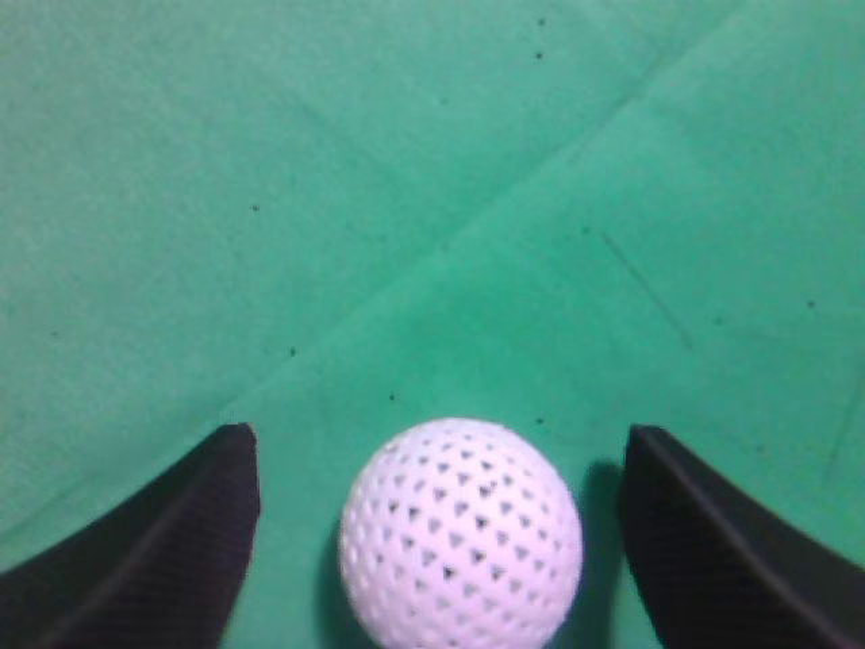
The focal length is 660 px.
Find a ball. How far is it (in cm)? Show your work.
Position in the image: (458, 530)
Opposite edges: (339, 533), (581, 533)
Size in the image = 581 − 339 = 242 px
Actual size ≈ 3.8 cm
Depth = focal length × actual size ÷ size in the image = 660 × 3.8 ÷ 242 = 10.4 cm
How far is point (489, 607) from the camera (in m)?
0.10
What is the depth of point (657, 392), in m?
0.14
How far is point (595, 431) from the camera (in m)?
0.14
